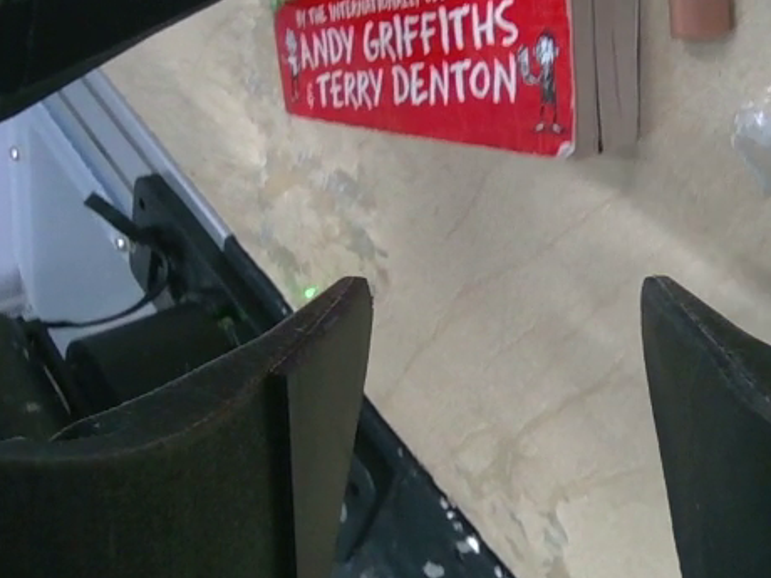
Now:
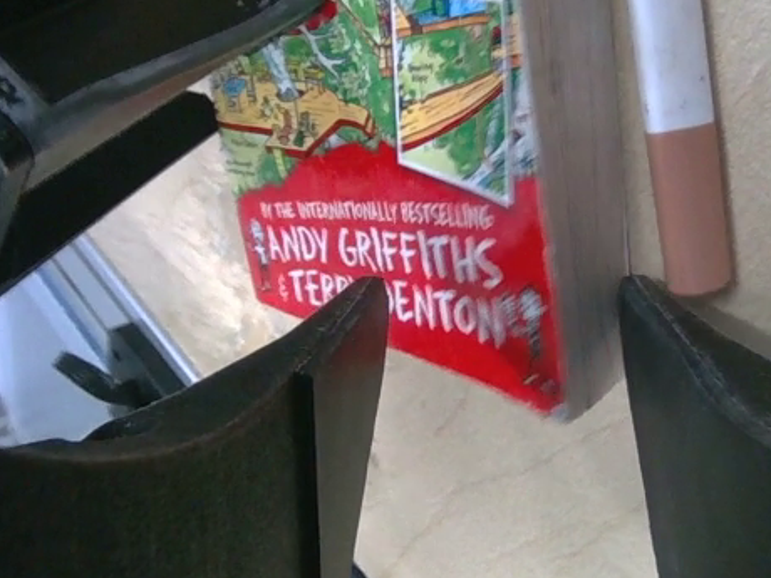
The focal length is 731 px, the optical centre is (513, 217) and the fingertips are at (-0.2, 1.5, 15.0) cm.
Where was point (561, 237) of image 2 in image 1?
out of view
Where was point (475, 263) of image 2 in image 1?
[494, 25]
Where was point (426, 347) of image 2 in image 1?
[438, 126]
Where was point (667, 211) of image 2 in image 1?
out of view
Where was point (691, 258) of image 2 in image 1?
[694, 7]
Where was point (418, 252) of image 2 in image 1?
[438, 29]
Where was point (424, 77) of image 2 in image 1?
out of view
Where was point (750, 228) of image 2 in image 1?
out of view
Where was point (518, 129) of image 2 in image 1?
out of view
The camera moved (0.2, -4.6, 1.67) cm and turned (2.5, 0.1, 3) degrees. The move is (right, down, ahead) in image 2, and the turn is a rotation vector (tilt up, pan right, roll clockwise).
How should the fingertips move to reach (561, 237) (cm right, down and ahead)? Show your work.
In image 1: out of view, so can't triangulate
Depth ≈ 13.4 cm
Right of the camera = (x − centre x) × depth / focal length = (561 − 513) × 13.4 / 731 = 0.9 cm
Down from the camera = (y − centre y) × depth / focal length = (237 − 217) × 13.4 / 731 = 0.4 cm
Offset = (right, down, depth) − fingertips = (0.9, 0.4, 13.4) − (-0.2, 1.5, 15.0) = (1.1, -1.1, -1.6) cm
Between the fingers? no
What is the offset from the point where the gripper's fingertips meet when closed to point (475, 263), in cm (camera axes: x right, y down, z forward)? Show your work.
In image 1: (494, 25)
Lens distortion: small
Corrected for the turn = (494, 25) rotated by (-2.5, -0.1, -3) degrees = (484, 60)
Parallax in y = 60 − 263 = -203 px
Pixels from centre = 60 − 217 = -157 px
Depth = (focal length × move down − pixels from centre × move ahead) / parallax = (731 × (-4.6) − (-157) × 1.67) / (-203) = (-3362.6 − (-262.19)) / (-203) = -3100.41 / (-203) = 15.3 cm
Right of the camera = (x − centre x) × depth / focal length = (475 − 513) × 15.3 / 731 = -0.8 cm
Down from the camera = (y − centre y) × depth / focal length = (263 − 217) × 15.3 / 731 = 1.0 cm
Offset = (right, down, depth) − fingertips = (-0.8, 1.0, 15.3) − (-0.2, 1.5, 15.0) = (-0.6, -0.5, 0.3) cm
Between the fingers? maybe
